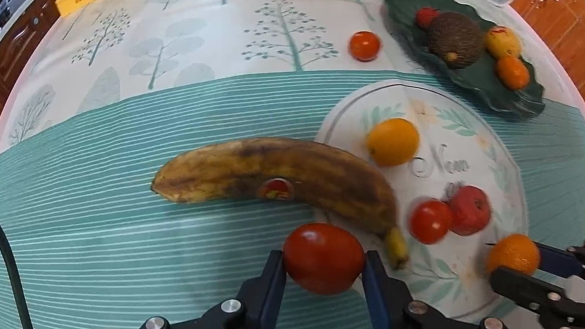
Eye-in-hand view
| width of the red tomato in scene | 3.5 centimeters |
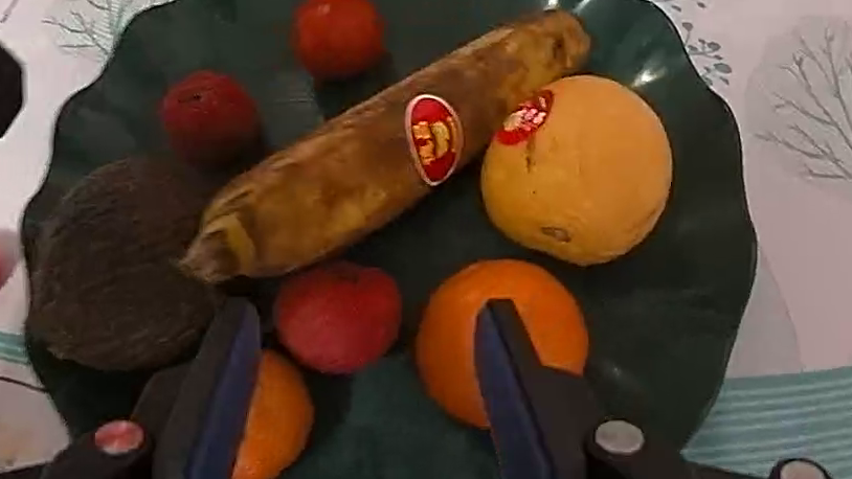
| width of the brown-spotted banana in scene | 3.3 centimeters |
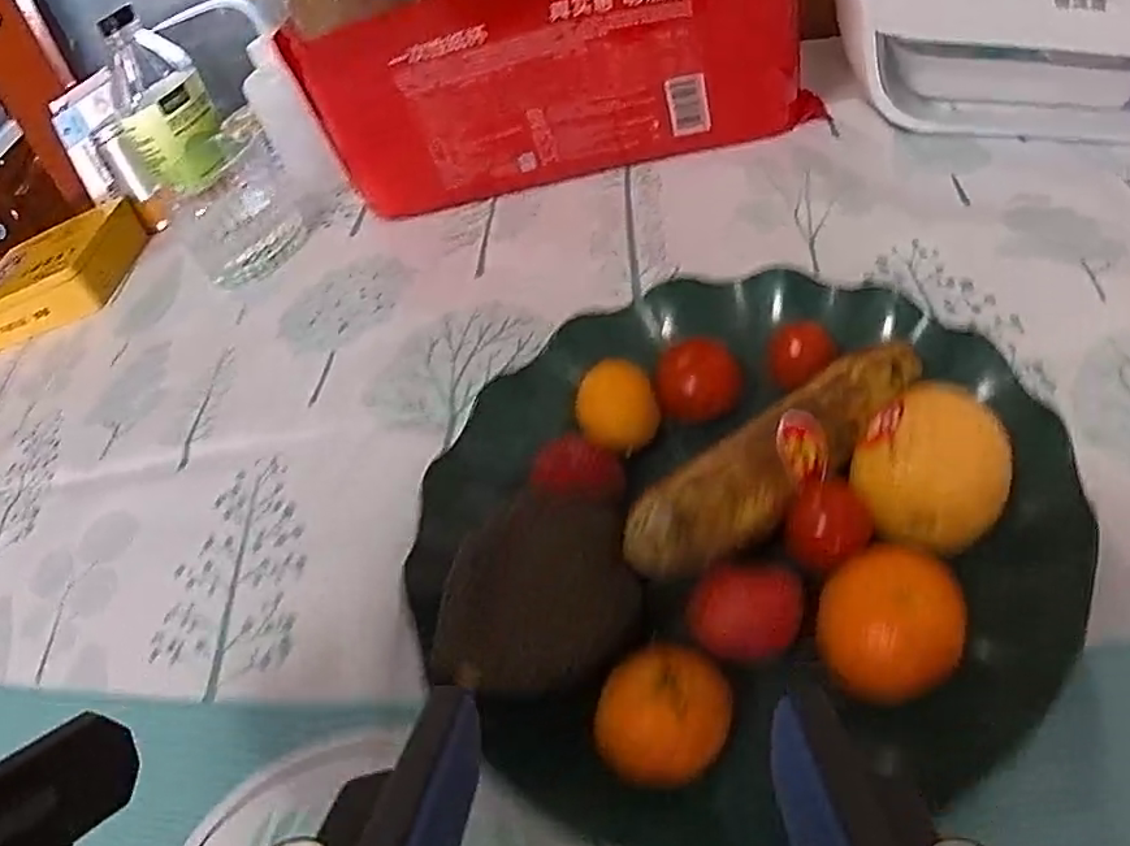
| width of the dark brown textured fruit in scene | 6.0 centimeters |
